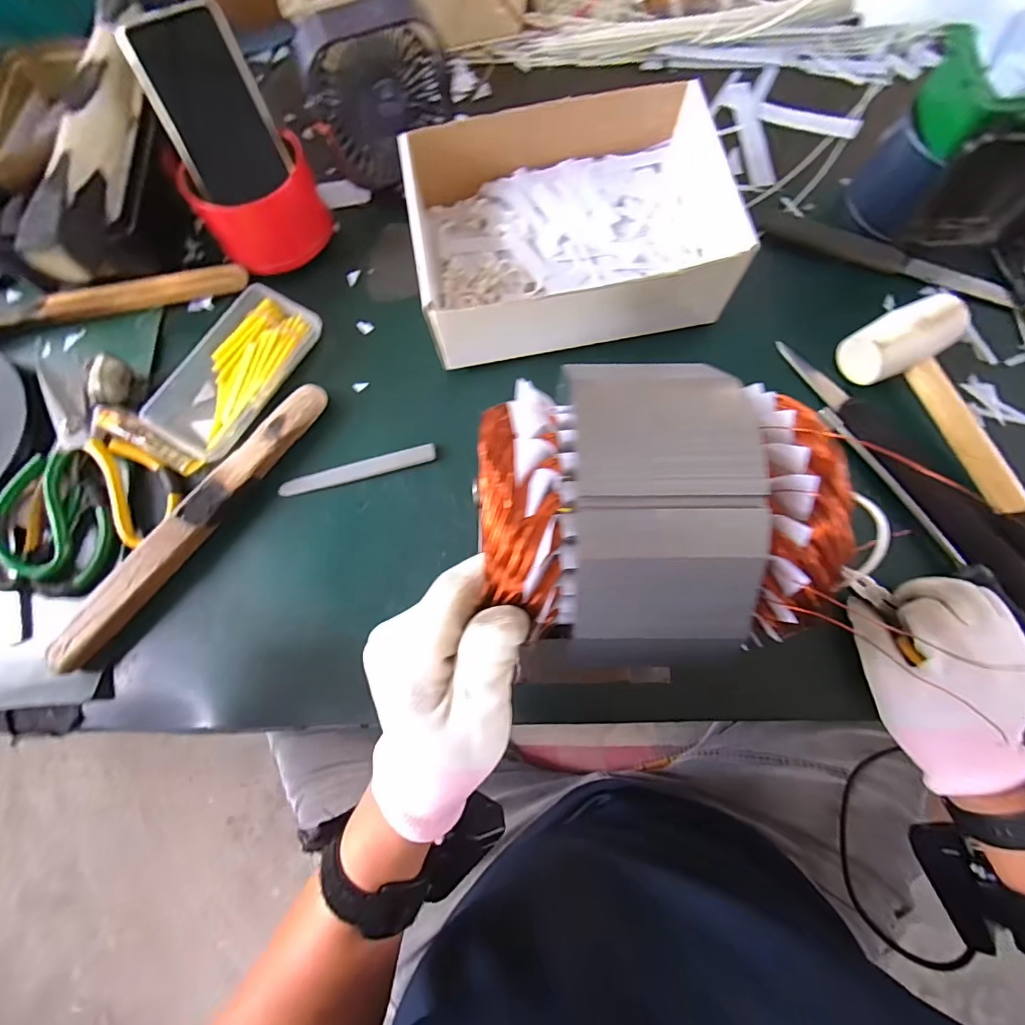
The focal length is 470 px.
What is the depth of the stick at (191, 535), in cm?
37.0
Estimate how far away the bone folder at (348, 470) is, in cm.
39.5
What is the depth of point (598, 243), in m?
0.345
